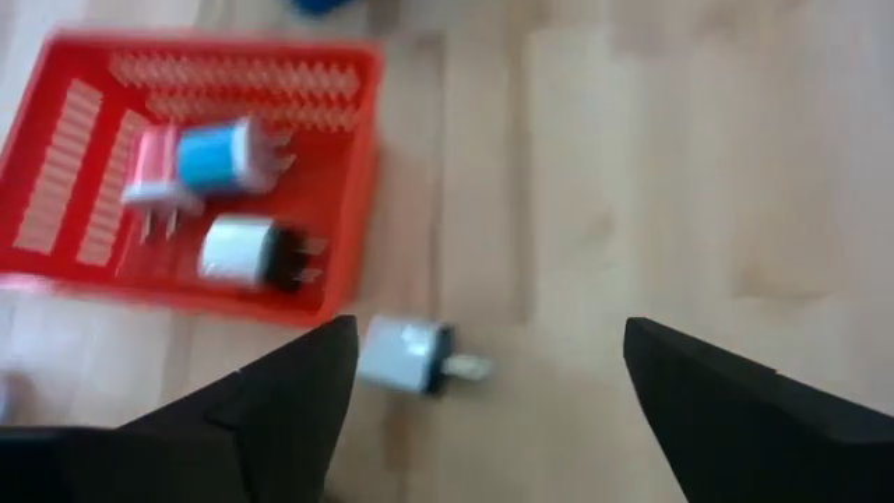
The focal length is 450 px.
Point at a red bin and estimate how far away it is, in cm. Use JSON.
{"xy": [83, 166], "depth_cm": 22.1}
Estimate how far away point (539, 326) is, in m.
0.210
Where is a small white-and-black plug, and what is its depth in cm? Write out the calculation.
Pixel: (407, 354)
Edge pixels: (419, 395), (431, 321)
Size in the image = √((431 - 419)² + (395 - 321)²) = 75 px
Actual size ≈ 2.9 cm
Distance from the camera = focal length · actual size / size in the image = 450 · 2.9 / 75 = 17.4 cm
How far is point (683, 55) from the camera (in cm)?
24.0
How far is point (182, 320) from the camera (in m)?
0.228
